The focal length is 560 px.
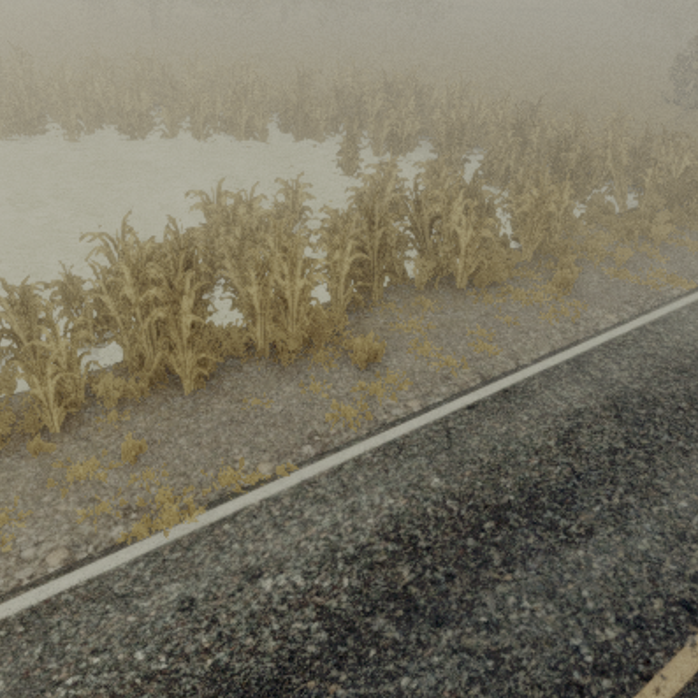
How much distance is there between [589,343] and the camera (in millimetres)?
9324

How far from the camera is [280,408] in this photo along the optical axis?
305 inches

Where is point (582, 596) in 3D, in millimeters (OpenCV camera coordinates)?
(2249, 2380, 5576)

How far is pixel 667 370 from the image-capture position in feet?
28.8

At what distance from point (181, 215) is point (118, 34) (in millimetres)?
22013

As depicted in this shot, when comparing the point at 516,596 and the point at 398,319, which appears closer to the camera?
the point at 516,596

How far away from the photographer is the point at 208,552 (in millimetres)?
5727

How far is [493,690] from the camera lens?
4.83 meters

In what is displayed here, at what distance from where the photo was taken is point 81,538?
5.91 meters

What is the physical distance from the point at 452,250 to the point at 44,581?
27.5 feet

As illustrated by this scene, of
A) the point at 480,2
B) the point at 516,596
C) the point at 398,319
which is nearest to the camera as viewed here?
the point at 516,596

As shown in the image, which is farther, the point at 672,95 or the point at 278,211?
the point at 672,95

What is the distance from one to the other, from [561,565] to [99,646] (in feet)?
14.5

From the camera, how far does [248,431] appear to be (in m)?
7.36

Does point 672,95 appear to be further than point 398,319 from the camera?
Yes

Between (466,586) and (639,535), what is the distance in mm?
2097

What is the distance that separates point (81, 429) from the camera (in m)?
7.16

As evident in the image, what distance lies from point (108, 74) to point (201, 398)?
55.9 feet

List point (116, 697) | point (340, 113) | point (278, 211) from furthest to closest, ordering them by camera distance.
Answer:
1. point (340, 113)
2. point (278, 211)
3. point (116, 697)

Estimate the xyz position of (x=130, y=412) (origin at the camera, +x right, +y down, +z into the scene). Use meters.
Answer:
(-2.91, 0.83, 7.48)

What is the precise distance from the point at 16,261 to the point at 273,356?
7145 mm

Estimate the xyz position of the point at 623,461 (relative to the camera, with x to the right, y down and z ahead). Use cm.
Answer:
(339, 138, 710)
